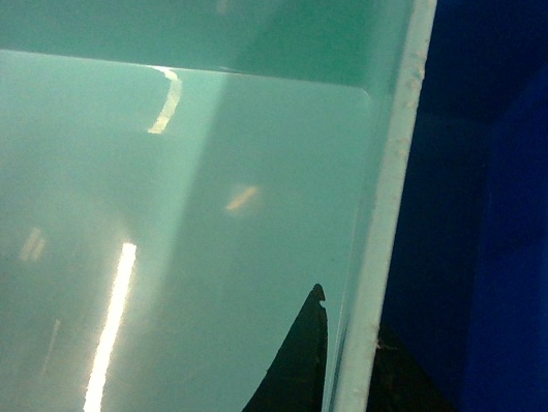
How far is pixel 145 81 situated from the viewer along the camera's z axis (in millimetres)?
190

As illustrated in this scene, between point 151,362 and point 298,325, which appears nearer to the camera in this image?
point 298,325

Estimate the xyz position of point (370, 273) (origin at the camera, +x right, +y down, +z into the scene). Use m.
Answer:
(0.017, 0.012, 0.072)

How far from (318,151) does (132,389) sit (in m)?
0.118

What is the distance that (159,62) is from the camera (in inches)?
7.40

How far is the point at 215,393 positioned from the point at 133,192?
0.289 feet

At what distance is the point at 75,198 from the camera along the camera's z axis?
7.21 inches

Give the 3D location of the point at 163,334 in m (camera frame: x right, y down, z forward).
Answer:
(-0.043, 0.050, 0.163)

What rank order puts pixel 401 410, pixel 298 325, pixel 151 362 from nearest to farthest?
pixel 401 410
pixel 298 325
pixel 151 362

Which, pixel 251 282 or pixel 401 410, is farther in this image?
pixel 251 282

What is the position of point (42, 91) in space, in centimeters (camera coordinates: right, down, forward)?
(-10.7, -5.3, 19.9)

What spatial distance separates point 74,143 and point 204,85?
0.063 metres

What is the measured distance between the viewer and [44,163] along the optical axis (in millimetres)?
190

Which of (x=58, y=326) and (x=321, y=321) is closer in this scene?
(x=321, y=321)

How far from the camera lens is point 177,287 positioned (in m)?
0.167

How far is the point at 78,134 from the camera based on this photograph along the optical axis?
190 mm

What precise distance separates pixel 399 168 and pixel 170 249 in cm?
12.5

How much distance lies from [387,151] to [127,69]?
161 millimetres

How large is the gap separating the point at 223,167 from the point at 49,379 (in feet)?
0.355

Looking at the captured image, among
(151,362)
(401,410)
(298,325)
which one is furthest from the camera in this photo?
(151,362)

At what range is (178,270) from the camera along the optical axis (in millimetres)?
168

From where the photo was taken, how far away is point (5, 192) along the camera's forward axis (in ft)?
0.622

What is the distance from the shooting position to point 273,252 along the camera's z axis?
0.536 ft
